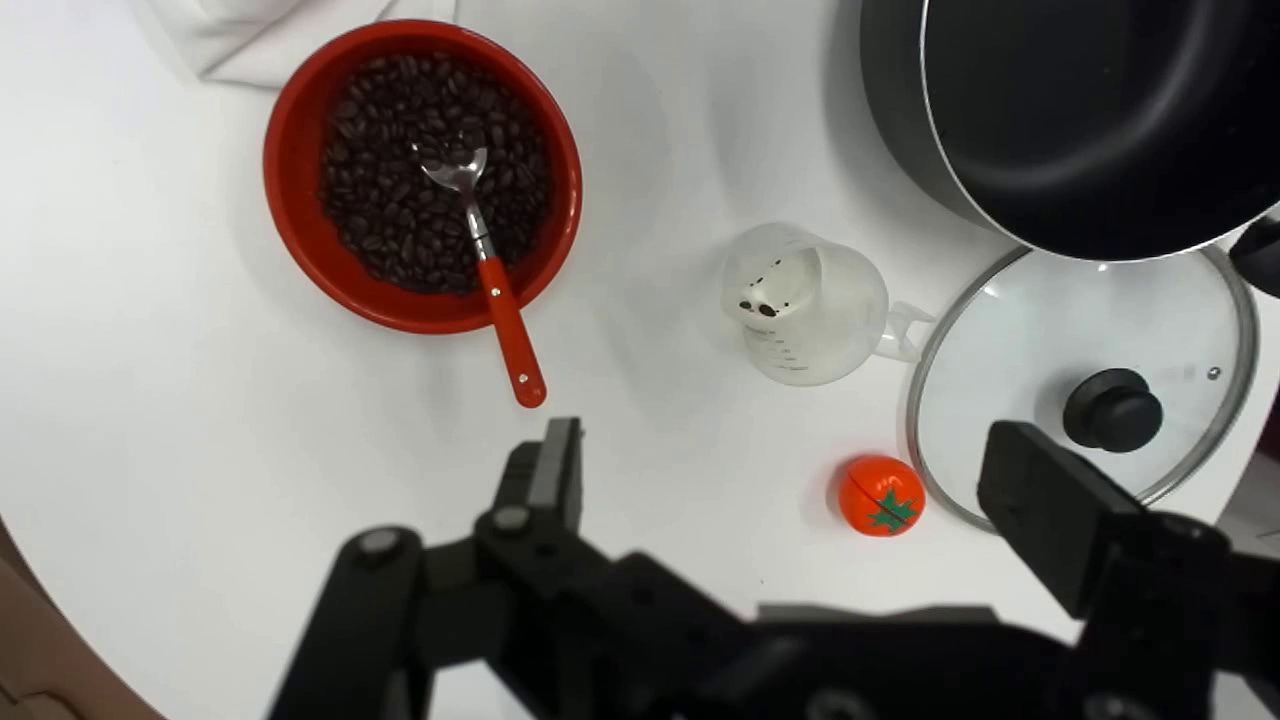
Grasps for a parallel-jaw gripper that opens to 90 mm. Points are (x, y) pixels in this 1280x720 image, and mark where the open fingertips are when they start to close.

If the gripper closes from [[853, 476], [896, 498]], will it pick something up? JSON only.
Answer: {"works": false, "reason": "too_narrow"}

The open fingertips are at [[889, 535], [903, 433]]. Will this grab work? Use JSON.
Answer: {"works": true}

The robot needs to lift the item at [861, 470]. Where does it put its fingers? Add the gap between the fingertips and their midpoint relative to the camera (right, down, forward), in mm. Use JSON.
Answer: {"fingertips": [[849, 536], [890, 435]], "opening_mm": 86, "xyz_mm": [168, 92, 536]}

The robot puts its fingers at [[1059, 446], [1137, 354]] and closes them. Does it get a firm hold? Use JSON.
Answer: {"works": true}

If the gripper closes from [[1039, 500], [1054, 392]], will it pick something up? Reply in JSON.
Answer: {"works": false, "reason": "slips"}

